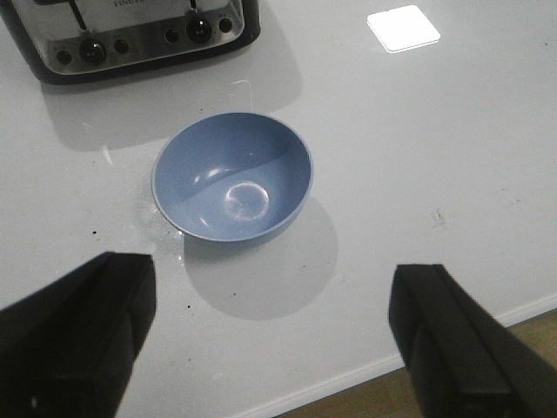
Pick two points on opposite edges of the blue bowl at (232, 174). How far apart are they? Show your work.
Physical size ≈ 13.3 cm
Edges: (152, 177), (312, 177)
Size in pixels = 312 - 152 = 160 px
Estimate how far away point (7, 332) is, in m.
0.075
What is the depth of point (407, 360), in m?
0.097
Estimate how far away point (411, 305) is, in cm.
9.5
